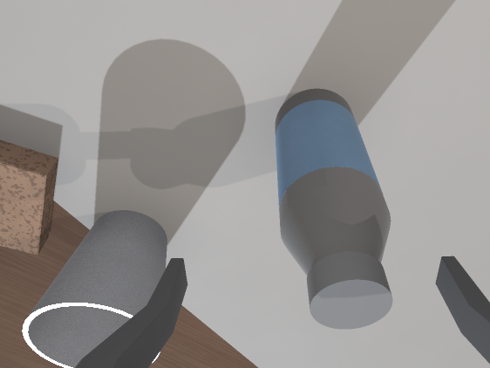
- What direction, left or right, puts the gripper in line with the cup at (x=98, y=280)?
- Should be left.
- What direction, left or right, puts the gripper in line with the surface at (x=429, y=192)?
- Should be right.
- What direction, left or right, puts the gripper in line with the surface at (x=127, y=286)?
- Should be left.
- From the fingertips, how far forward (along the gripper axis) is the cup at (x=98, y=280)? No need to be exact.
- Around 7 cm to go.
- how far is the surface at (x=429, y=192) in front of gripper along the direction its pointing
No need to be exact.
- Approx. 14 cm.
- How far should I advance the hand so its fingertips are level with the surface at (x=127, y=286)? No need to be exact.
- Roughly 7 cm ahead of the tips.
